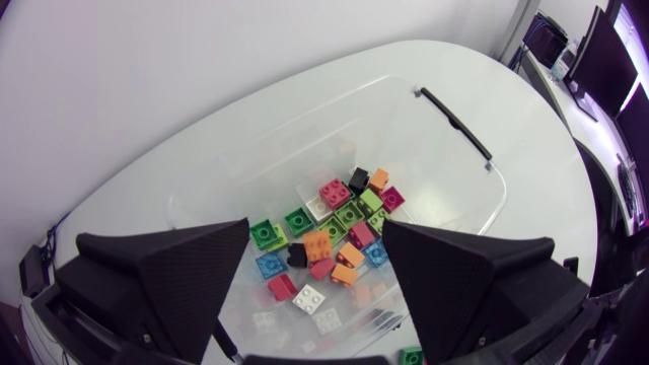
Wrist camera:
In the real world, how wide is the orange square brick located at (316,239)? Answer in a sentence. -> The orange square brick located at (316,239) is roughly 34 mm across.
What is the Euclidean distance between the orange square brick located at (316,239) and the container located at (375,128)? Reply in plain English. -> Straight-line distance, the orange square brick located at (316,239) to the container located at (375,128): 163 mm.
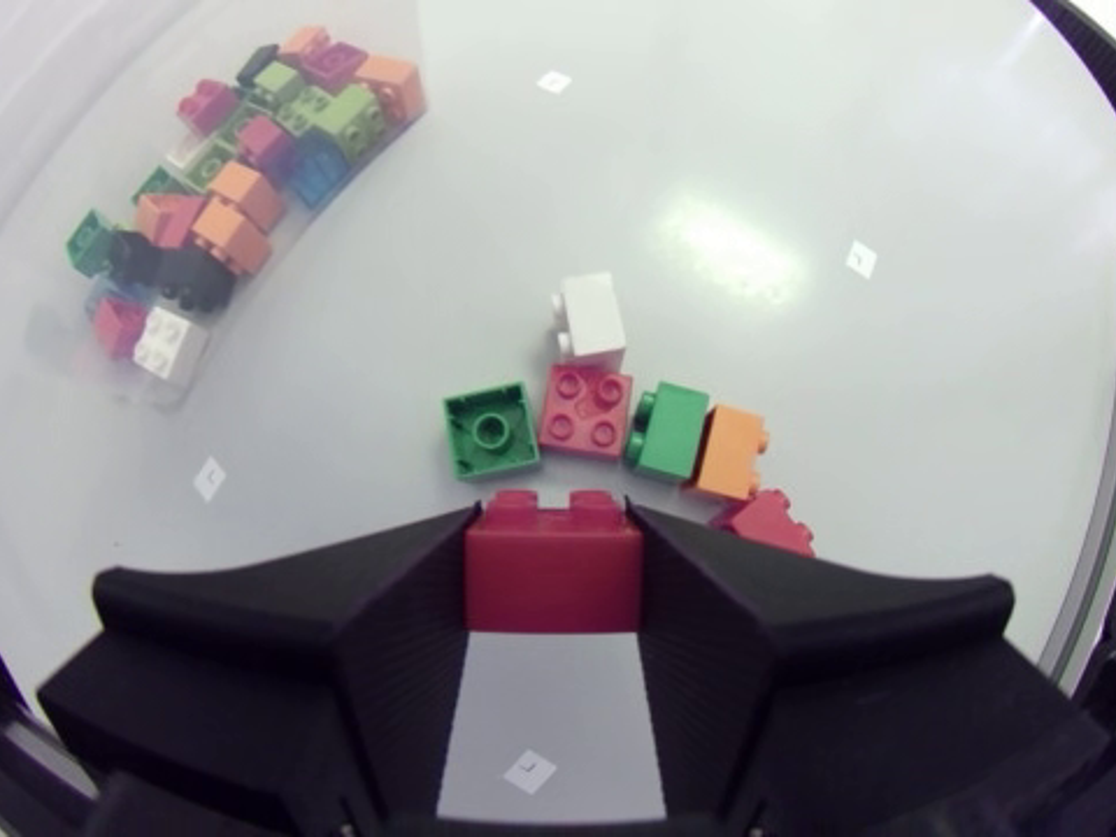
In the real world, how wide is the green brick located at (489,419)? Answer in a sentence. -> The green brick located at (489,419) is roughly 32 mm across.
